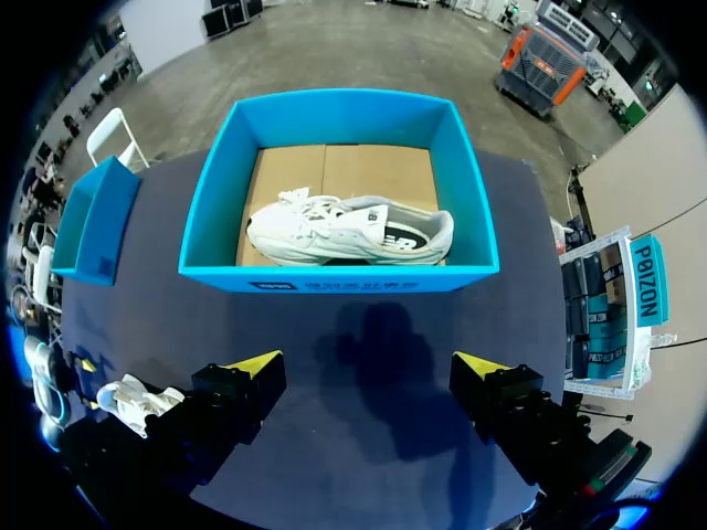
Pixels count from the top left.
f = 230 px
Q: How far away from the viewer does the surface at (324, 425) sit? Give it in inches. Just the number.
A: 12.0
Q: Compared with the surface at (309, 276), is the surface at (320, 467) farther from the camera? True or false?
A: true
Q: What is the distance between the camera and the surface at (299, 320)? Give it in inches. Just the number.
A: 13.4
